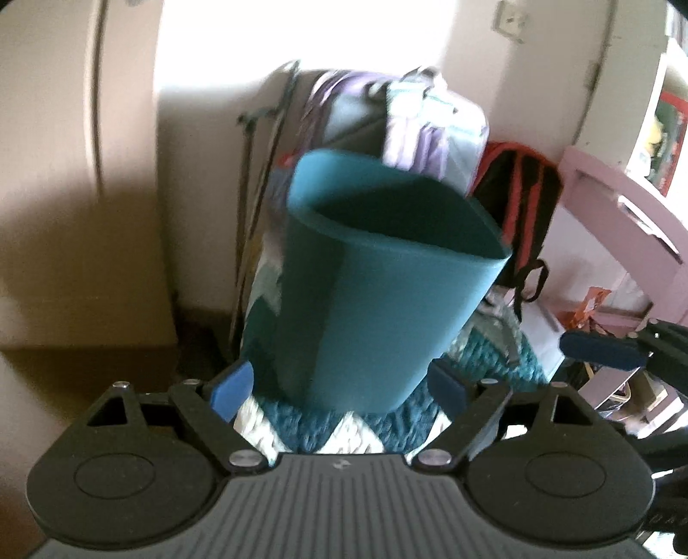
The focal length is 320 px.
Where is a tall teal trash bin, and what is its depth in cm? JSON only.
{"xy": [390, 259], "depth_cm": 24.5}
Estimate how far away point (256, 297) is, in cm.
59.4
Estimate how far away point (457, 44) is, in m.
0.50
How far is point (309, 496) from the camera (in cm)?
4.9
